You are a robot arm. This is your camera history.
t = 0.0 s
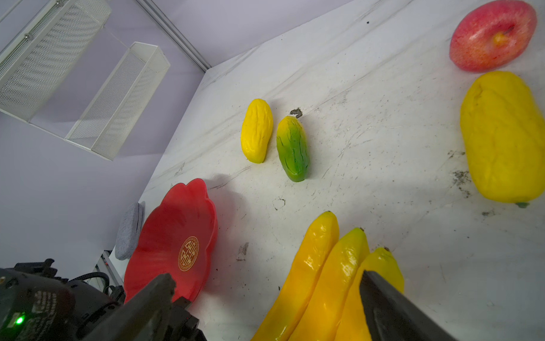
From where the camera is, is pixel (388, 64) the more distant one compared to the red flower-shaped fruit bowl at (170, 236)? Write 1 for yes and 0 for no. 0
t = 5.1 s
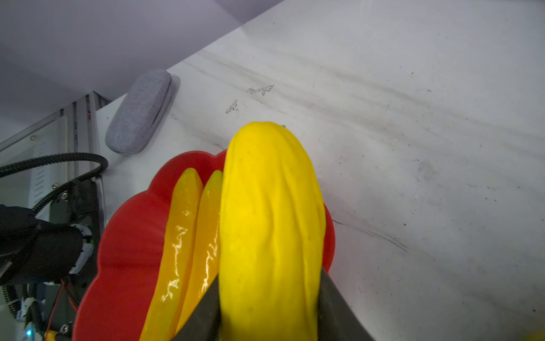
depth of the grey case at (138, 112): 30.9 cm
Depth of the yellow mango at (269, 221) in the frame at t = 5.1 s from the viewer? 7.3 cm
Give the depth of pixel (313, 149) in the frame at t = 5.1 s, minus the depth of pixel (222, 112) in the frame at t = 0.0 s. -30.3 cm
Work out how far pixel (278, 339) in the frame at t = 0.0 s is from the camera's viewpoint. 20.4 cm
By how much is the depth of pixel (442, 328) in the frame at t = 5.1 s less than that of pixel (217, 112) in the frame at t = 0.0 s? 41.1 cm
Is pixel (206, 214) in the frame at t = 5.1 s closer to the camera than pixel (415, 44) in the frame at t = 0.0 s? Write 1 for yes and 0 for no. 1
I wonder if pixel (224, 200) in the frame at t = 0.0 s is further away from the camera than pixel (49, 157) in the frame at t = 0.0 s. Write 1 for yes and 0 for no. 0
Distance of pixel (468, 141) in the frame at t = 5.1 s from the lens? 22.4 cm
